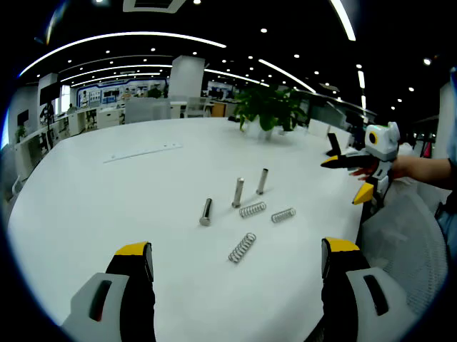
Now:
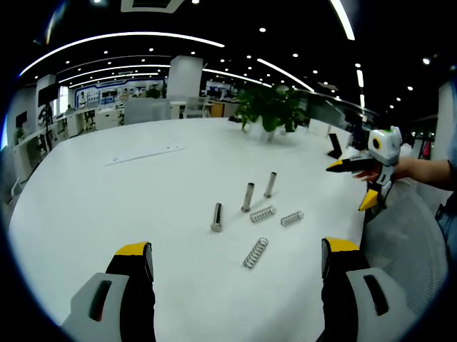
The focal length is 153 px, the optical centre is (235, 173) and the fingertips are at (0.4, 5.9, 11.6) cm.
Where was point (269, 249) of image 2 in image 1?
[256, 245]
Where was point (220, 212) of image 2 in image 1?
[210, 207]
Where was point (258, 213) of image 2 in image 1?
[248, 208]
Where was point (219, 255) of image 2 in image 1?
[206, 248]
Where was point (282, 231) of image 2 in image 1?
[272, 227]
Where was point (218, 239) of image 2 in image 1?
[206, 233]
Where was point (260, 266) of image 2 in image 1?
[246, 261]
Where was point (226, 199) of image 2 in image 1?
[217, 195]
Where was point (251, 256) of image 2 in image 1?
[238, 250]
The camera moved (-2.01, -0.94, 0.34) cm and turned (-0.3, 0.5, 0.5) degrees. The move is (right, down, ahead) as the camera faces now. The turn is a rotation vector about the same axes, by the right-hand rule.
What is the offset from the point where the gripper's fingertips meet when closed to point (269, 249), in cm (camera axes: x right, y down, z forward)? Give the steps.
Same point in image 1: (256, 245)
Lens distortion: too large to triangulate
Depth ~ 20.9 cm
Right of the camera ~ 5.3 cm
Down from the camera ~ 11.7 cm
Offset = (right, down, depth) - fingertips = (5.3, 11.7, 20.9) - (0.4, 5.9, 11.6) = (4.9, 5.8, 9.3) cm
Between the fingers? no
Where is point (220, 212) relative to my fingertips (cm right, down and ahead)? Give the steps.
Same point in image 1: (210, 207)
Lens distortion: too large to triangulate
Depth ~ 26.9 cm
Right of the camera ~ -2.6 cm
Down from the camera ~ 7.1 cm
Offset = (right, down, depth) - fingertips = (-2.6, 7.1, 26.9) - (0.4, 5.9, 11.6) = (-3.0, 1.2, 15.3) cm
Between the fingers? no
